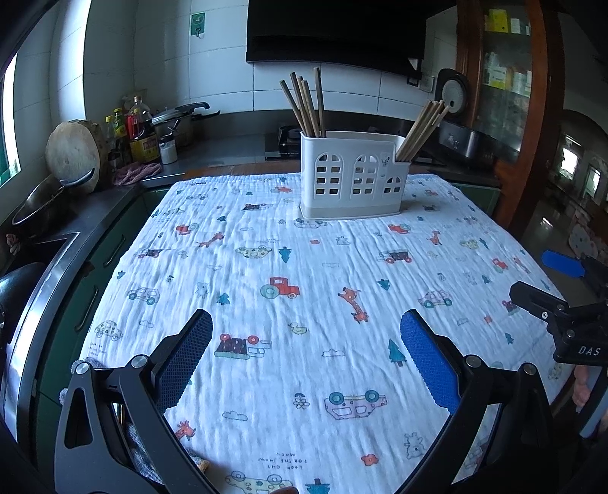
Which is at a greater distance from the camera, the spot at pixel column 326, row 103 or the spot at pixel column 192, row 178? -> the spot at pixel column 326, row 103
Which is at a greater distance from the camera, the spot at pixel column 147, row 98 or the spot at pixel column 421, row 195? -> the spot at pixel column 147, row 98
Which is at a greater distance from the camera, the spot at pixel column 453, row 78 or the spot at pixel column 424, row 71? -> the spot at pixel column 424, row 71
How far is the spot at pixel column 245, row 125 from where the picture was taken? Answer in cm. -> I'd estimate 103.0 centimeters.
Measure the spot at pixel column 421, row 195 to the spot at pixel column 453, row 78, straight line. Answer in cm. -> ~96.3 centimeters
